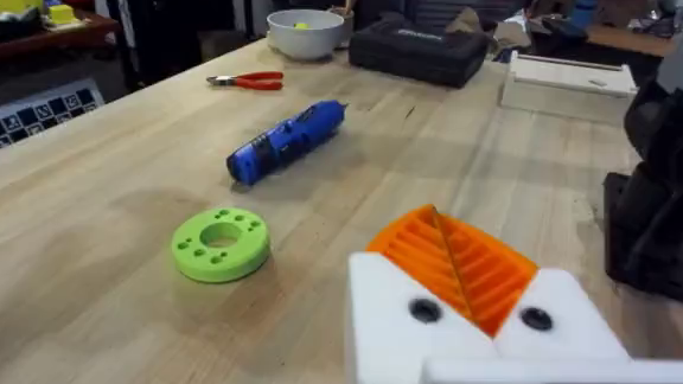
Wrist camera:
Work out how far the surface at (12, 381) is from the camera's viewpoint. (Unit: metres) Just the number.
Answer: 0.291
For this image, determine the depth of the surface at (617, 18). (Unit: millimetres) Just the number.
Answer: 1810
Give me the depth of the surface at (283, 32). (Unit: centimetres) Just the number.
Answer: 81.6
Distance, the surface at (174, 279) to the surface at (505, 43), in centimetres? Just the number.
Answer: 107.0
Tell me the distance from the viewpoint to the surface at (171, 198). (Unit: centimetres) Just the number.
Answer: 47.4
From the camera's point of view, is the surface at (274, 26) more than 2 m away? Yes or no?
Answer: No
